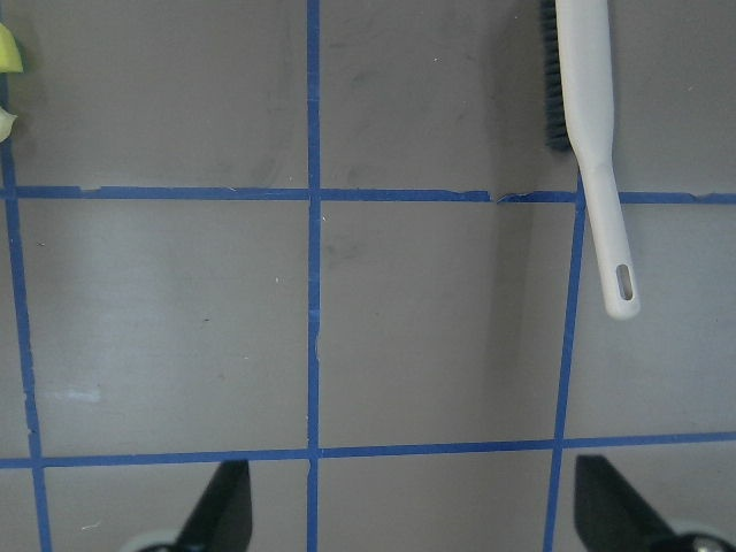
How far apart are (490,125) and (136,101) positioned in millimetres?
290

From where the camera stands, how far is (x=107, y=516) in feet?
1.602

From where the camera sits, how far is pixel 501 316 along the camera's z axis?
489 mm

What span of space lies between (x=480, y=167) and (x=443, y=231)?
6.3 centimetres

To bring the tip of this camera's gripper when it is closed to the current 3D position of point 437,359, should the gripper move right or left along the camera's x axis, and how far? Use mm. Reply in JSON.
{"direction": "right", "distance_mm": 50}

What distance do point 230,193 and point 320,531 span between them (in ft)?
1.080

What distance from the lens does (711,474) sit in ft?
1.789

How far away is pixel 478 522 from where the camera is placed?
1.735ft

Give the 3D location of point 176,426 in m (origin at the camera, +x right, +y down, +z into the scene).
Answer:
(-0.173, 0.133, 0.478)

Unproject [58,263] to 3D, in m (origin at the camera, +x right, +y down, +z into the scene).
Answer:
(-0.258, -0.012, 0.442)

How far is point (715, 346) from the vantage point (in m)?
0.517

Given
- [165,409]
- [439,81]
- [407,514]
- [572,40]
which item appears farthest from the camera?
[407,514]

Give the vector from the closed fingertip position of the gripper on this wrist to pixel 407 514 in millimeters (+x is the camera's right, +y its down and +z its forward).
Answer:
(25, 173, 359)

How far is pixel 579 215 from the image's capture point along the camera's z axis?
1.566 feet

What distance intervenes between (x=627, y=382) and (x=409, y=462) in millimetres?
223

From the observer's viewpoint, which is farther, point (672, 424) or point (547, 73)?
point (672, 424)

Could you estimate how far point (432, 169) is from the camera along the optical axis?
1.499ft

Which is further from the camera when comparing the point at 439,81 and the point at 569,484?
the point at 569,484

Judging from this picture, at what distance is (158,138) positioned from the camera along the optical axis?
0.430 metres

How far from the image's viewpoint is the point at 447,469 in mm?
514

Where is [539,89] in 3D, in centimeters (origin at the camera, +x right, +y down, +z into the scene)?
(14.5, -16.0, 45.3)

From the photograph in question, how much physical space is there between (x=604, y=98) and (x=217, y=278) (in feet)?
1.119

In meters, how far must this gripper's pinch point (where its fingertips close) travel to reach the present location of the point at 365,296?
0.315

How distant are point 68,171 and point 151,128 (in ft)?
0.248

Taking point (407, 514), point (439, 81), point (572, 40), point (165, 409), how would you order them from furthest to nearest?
1. point (407, 514)
2. point (165, 409)
3. point (439, 81)
4. point (572, 40)

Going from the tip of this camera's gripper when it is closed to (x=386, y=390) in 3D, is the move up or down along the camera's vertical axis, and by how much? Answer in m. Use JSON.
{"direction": "down", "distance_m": 0.046}

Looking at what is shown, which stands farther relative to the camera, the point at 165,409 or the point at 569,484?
the point at 569,484
